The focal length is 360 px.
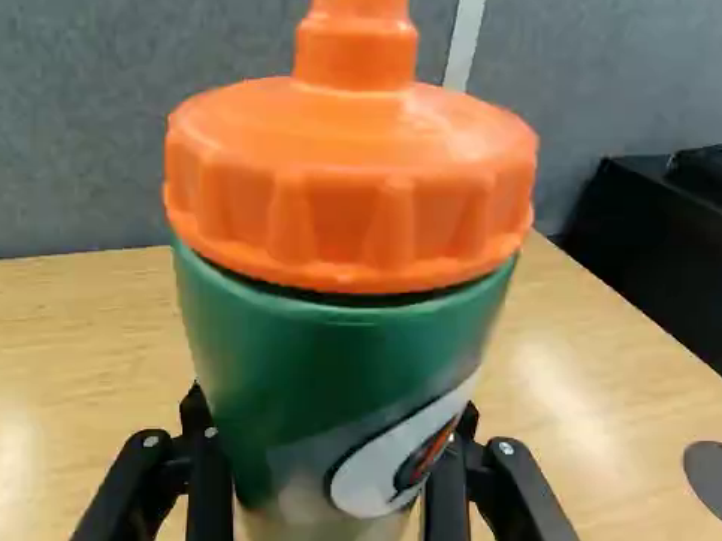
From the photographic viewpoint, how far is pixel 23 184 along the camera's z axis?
0.455m

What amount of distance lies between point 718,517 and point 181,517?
0.431 m

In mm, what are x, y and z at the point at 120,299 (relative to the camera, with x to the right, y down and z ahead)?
(-316, 38, 438)

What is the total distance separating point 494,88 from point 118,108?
555 mm

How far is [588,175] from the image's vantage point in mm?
754

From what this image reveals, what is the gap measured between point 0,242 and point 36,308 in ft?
0.586

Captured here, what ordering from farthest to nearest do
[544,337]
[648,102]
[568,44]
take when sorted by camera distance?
[648,102], [568,44], [544,337]

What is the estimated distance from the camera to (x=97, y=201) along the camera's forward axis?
50.2 centimetres

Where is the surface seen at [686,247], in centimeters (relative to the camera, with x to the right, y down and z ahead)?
(51.2, -3.5, 60.4)

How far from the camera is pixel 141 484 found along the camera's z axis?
0.317 feet

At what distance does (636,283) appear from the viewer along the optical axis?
0.689 m

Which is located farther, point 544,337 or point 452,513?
point 544,337

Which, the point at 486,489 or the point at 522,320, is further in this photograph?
the point at 522,320

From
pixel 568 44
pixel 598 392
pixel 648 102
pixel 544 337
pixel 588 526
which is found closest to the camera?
pixel 588 526

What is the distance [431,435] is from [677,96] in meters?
0.905

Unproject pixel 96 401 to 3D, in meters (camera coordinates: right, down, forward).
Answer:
(-0.258, 0.128, 0.319)

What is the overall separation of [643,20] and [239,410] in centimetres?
82.2

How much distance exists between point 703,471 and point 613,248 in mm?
484

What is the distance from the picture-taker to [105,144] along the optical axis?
1.527 ft

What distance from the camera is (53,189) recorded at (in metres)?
0.471

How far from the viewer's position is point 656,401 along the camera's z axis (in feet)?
1.284

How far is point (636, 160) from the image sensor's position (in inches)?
28.88
